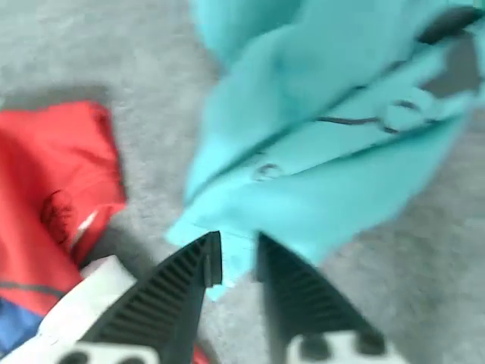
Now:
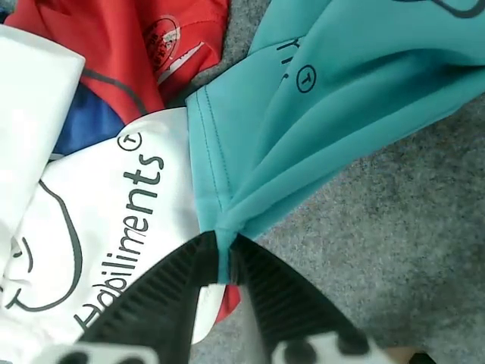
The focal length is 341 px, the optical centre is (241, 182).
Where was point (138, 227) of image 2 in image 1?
out of view
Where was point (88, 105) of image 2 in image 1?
[5, 311]
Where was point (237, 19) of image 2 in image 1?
[129, 161]
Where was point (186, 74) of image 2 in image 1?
[97, 226]
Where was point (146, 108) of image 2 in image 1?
[61, 290]
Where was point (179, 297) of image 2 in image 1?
on the gripper
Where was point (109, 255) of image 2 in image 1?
out of view
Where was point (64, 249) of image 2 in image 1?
out of view
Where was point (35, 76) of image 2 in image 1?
out of view
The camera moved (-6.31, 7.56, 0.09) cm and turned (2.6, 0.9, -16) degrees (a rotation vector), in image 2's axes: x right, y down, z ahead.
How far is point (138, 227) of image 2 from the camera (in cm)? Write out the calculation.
Match in image 1: out of view, so can't triangulate
Estimated depth ~ 17.6 cm
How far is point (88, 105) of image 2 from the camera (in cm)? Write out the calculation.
Match in image 1: (5, 311)
Lens distortion: small
Corrected for the turn = (5, 311) rotated by (-2.6, -0.9, 16) degrees = (-36, 257)
Shift in y = 257 - 105 = 152 px
Pixels from centre = 257 - 182 = 75 px
Depth = (focal length * move down - pixels from centre * move ahead) / shift = (341 * 7.56 - 75 * 0.09) / 152 = (2577.96 - 6.75) / 152 = 2571.21 / 152 = 16.9 cm
